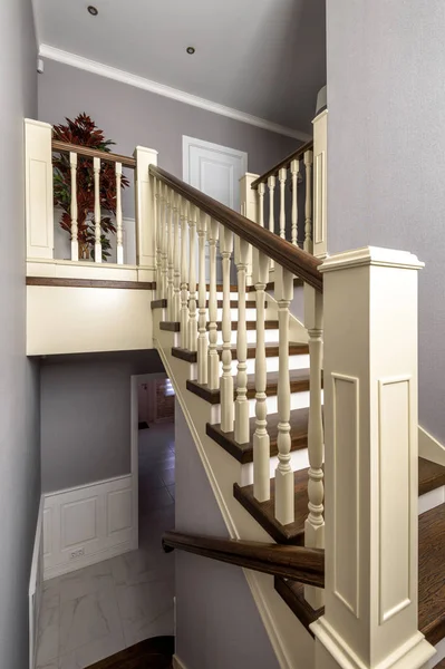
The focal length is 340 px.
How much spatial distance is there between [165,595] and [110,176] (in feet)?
11.6

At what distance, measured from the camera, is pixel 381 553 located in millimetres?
627

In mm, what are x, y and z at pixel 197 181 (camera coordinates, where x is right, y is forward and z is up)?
(-266, 3693, 1661)

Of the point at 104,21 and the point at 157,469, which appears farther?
the point at 157,469

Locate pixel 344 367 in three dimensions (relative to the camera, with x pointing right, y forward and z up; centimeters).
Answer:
(24, 67, -6)

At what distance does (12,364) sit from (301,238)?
3.48 meters

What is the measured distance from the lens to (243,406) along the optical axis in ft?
4.06

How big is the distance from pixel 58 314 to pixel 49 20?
8.29ft

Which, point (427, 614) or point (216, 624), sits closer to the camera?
point (427, 614)

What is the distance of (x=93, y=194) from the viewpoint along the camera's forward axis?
2.59 m

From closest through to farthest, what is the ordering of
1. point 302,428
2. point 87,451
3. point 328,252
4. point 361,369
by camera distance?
1. point 361,369
2. point 302,428
3. point 328,252
4. point 87,451

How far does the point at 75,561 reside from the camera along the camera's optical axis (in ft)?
10.3

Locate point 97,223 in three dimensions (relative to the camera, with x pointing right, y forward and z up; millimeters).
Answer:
(-753, 2057, 669)

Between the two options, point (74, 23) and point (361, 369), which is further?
point (74, 23)

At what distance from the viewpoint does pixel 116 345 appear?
209cm

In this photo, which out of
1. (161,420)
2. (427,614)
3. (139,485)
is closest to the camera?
(427,614)

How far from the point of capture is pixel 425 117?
1.44m

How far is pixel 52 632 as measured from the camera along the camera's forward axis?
257 centimetres

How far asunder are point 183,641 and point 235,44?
4.42m

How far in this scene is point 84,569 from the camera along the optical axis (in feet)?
10.3

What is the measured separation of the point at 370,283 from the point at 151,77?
3.74 metres

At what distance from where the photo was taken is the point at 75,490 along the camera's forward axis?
10.4 ft

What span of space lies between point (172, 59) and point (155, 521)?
4.79 meters
